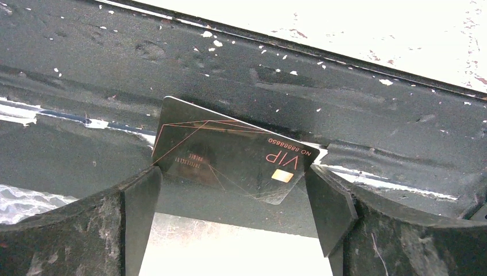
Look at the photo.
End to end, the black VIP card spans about 0.08m.
